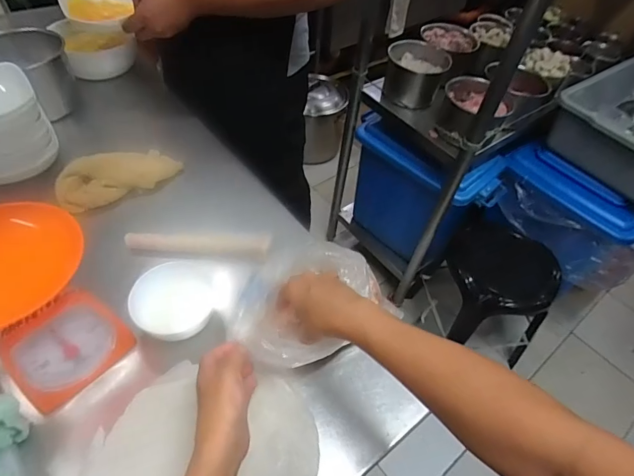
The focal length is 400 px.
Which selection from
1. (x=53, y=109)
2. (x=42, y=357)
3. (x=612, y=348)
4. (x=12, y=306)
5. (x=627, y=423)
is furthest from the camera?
(x=612, y=348)

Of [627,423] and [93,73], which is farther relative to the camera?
[627,423]

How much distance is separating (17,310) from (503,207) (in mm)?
1291

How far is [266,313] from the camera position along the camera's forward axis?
1.587ft

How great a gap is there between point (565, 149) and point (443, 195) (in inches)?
16.40

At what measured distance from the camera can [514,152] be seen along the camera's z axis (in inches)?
49.92

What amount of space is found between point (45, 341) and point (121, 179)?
319mm

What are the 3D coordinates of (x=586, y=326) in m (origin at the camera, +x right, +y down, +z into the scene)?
(1.045, 0.342, 1.555)

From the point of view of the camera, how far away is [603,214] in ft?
3.62

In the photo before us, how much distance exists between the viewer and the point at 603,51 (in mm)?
1287

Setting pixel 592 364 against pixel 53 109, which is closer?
pixel 53 109

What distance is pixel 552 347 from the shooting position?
145.5cm

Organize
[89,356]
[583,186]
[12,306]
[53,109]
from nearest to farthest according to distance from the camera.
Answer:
1. [12,306]
2. [89,356]
3. [53,109]
4. [583,186]

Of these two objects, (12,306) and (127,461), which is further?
(127,461)

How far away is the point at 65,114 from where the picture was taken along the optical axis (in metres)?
0.83

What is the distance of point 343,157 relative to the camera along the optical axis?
1.37 metres

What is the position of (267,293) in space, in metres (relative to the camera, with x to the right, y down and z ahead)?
(-0.060, 0.069, 0.494)

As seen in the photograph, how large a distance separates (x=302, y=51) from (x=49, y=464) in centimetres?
91.6

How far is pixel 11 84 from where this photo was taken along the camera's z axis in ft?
2.05

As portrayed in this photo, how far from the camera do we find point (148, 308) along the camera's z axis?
50.6 centimetres

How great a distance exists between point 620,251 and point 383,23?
1676 millimetres

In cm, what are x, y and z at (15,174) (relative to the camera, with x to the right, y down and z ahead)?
(-49.1, -10.3, 65.5)

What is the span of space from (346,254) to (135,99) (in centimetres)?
71.8
